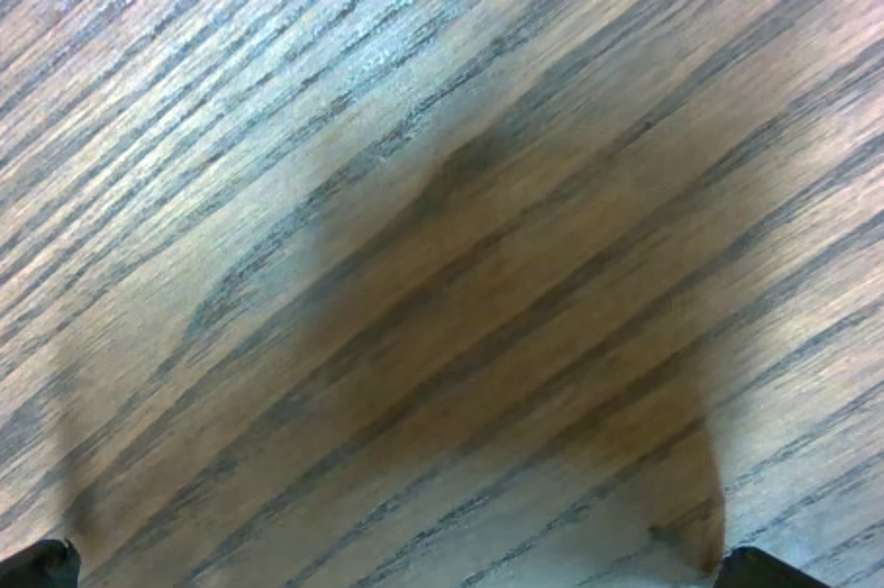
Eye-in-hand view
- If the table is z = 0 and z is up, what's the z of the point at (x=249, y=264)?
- 0.0 cm
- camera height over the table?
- 9.0 cm
